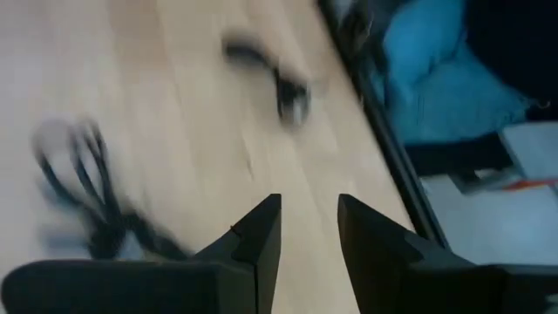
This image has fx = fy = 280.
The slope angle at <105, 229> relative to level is 6 degrees.
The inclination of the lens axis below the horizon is 62 degrees.
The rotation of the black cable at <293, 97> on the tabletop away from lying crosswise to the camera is 53 degrees.
